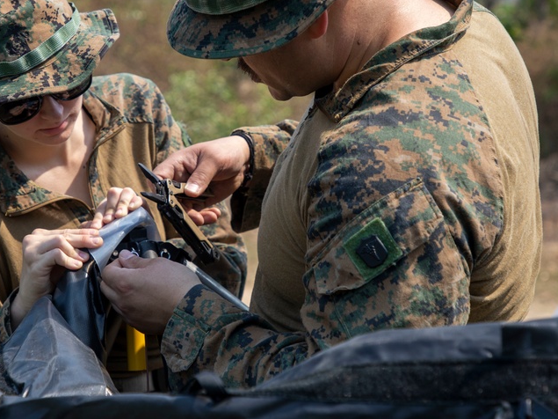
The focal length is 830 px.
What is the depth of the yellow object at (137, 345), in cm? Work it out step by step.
Edges: (134, 328), (136, 371)
Real size ≈ 11.7 cm
Size in the image = √((136 − 134)² + (371 − 328)²) = 43 px
Depth = focal length × real size / size in the image = 830 × 11.7 / 43 = 225.8 cm
